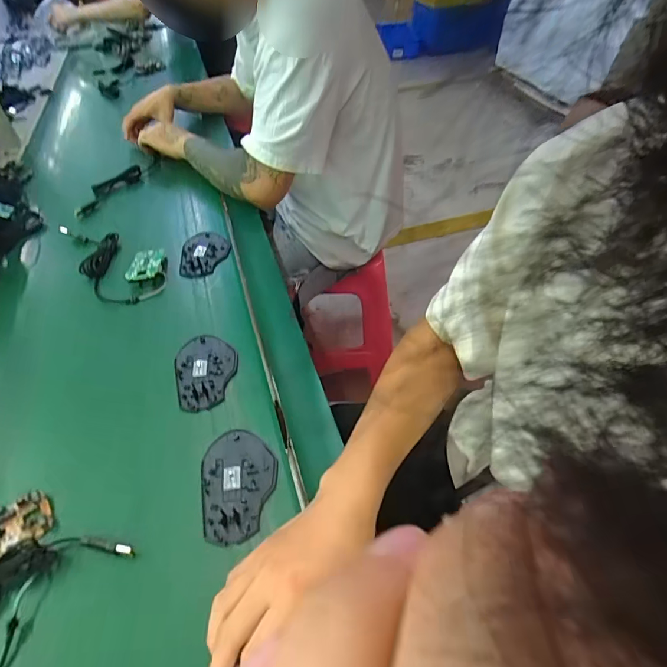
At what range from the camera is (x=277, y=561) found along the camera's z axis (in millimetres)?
308

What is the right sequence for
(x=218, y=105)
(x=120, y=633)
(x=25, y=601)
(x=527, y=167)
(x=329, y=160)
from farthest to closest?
(x=218, y=105)
(x=329, y=160)
(x=120, y=633)
(x=25, y=601)
(x=527, y=167)

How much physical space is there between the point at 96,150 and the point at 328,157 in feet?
3.08

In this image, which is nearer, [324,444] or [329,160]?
[324,444]

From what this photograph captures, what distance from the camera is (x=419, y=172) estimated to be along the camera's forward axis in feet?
8.21

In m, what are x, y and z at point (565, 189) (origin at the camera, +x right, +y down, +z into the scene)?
(0.176, -0.109, 0.316)

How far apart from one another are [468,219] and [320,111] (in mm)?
1602

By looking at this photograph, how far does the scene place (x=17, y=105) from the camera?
4.543 ft

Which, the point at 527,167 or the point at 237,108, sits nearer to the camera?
the point at 527,167

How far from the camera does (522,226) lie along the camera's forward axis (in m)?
0.34

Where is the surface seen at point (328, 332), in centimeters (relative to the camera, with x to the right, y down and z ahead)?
(-2.0, -0.3, 162.7)

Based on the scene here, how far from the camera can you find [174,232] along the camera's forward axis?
32.19 inches

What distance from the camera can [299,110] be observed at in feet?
2.18

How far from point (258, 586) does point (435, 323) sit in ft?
0.93

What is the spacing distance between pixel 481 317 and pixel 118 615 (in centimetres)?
44.1

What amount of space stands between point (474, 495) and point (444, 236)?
171.1 cm

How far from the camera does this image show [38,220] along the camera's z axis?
2.537ft

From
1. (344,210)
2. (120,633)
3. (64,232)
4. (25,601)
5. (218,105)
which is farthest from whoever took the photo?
(218,105)

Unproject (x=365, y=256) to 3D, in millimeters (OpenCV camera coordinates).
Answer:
(76, -181, 983)

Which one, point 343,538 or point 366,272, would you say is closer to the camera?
point 343,538

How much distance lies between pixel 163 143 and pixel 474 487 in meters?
0.87

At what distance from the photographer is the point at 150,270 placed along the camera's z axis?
0.63m

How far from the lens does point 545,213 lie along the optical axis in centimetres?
33.2
